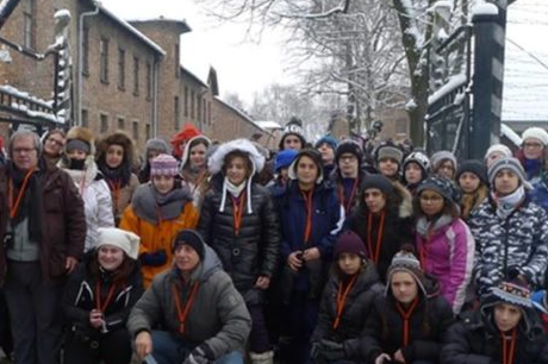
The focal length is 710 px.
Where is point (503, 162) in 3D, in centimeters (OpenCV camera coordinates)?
(153, -13, 483)

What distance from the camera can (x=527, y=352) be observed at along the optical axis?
426cm

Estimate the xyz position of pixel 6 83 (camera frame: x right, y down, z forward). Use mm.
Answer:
(-7472, -2742, 19338)

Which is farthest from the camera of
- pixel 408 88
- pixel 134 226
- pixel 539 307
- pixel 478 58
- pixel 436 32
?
pixel 408 88

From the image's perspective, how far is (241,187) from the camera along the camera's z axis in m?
5.31

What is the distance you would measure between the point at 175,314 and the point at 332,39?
2025 centimetres

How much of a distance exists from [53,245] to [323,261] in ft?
6.42

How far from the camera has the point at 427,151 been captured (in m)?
10.0

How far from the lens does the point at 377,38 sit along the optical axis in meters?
24.5

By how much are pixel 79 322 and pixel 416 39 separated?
10.6 m

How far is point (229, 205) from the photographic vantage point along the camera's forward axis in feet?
17.4

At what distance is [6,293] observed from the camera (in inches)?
199

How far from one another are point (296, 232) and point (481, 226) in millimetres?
1333

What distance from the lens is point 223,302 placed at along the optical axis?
15.3 ft

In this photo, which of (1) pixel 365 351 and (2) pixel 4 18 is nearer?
(1) pixel 365 351

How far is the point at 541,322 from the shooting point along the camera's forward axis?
4.30 m

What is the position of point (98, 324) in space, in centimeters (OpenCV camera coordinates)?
(-117, 95, 472)

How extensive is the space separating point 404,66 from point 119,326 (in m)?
21.6

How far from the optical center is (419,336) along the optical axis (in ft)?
14.9

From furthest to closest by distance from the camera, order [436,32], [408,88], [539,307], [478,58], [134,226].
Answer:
[408,88] > [436,32] > [478,58] > [134,226] > [539,307]

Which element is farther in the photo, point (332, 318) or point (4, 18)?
point (4, 18)

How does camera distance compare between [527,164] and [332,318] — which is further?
[527,164]

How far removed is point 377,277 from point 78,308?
2.04 metres
